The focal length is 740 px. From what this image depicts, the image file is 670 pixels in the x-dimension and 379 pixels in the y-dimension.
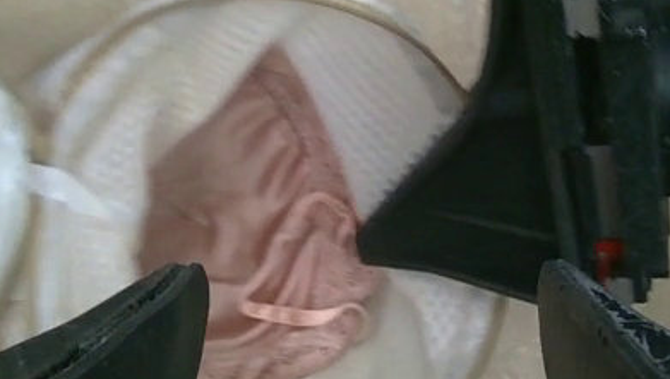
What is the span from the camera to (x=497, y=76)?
0.597 ft

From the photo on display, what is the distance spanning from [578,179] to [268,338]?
0.489 ft

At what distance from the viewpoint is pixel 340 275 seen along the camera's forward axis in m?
0.291

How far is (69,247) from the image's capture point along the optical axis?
0.299 meters

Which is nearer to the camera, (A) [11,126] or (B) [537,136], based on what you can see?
(B) [537,136]

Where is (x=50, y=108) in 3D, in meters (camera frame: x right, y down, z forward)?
(-0.124, -0.036, 0.336)

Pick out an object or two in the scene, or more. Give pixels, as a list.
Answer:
- bra (263, 199)

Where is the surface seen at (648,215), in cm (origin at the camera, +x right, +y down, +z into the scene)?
(7.6, 0.6, 17.3)

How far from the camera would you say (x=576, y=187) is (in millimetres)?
185

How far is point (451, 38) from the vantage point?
378 millimetres

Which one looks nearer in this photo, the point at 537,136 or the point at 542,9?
the point at 542,9

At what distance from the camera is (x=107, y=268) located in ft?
0.964

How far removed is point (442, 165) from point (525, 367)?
0.605ft

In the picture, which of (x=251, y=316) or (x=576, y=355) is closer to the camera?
(x=576, y=355)

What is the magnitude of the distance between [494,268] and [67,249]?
0.170 meters

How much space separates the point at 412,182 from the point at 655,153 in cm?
7.5

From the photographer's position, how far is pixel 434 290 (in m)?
0.295

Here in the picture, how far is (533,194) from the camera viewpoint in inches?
7.87
